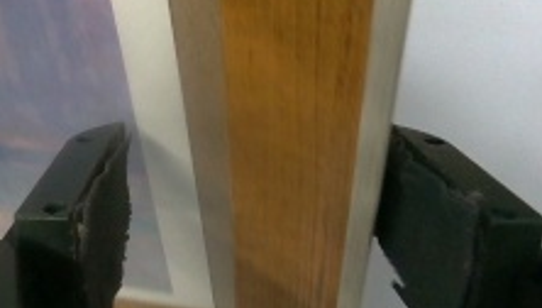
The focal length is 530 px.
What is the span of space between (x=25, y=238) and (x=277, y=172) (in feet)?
0.119

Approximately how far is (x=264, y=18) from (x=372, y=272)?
0.421 feet

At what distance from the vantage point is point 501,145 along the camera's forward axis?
0.196 metres

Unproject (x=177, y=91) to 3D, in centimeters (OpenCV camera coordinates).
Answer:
(-1.5, -1.0, 8.3)

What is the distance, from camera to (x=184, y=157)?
3.57 inches

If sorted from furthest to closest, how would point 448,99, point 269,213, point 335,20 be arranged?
point 448,99, point 269,213, point 335,20

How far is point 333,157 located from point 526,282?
2.8cm

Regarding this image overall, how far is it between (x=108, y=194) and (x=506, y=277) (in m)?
0.055

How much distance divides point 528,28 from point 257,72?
0.182m

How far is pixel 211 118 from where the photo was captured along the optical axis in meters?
0.082

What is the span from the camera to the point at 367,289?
0.175m

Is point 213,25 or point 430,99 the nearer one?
point 213,25

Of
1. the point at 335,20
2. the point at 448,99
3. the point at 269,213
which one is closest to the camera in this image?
the point at 335,20

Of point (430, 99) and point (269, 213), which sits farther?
point (430, 99)

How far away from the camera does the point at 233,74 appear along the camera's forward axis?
74mm

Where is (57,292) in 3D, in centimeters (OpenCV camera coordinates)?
(-2.8, 1.8, 6.6)

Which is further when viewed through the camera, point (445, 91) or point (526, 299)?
point (445, 91)

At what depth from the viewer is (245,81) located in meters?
0.074

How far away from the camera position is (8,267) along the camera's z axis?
0.057 meters

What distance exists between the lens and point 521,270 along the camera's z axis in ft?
0.230

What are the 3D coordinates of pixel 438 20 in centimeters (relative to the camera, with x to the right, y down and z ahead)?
(6.6, -5.4, 22.3)

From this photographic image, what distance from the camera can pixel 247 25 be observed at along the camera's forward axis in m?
0.069
